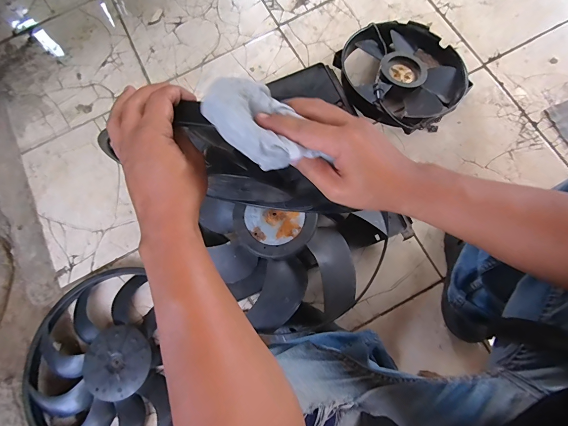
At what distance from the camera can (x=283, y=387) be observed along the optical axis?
0.824ft

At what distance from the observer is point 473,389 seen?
0.339 meters

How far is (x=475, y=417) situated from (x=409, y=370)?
351mm

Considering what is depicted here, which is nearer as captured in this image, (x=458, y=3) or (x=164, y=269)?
(x=164, y=269)

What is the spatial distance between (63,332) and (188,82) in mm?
684

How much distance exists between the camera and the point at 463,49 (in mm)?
797

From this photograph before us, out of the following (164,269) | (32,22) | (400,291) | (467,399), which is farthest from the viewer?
(32,22)

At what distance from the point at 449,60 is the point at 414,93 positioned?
6.24 inches

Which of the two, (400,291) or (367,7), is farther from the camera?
(367,7)

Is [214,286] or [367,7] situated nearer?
[214,286]

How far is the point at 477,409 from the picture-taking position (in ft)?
1.058

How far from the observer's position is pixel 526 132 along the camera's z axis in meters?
0.722

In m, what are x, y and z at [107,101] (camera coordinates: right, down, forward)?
(-0.479, -0.305, 0.860)

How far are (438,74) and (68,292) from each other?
40.20 inches

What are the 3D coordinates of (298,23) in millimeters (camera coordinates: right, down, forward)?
(42, -534, 869)

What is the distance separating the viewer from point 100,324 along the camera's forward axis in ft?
2.328

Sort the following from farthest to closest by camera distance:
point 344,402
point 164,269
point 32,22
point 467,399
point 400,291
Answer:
point 32,22
point 400,291
point 467,399
point 344,402
point 164,269

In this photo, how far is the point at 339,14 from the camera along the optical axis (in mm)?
857

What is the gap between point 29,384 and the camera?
68.4cm

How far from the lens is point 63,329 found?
2.372 ft

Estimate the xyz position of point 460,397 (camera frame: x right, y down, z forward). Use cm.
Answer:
(18.9, 19.6, 33.1)
